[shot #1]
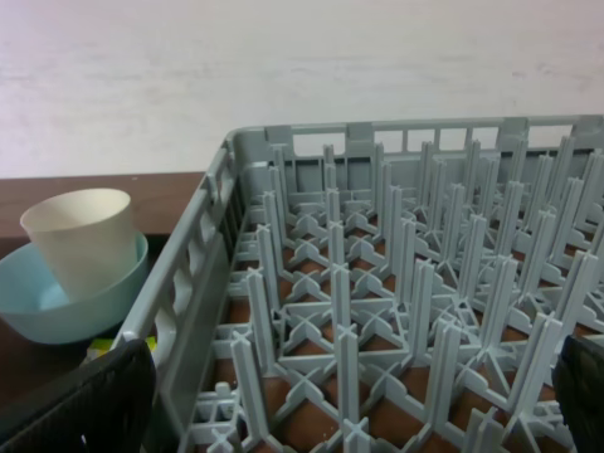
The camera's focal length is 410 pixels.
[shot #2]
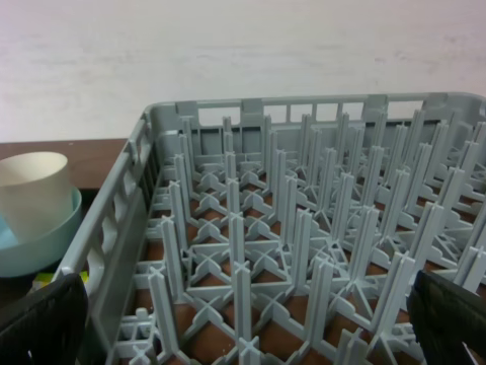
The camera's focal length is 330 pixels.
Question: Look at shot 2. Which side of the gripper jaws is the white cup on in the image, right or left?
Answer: Left

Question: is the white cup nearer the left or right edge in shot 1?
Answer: Left

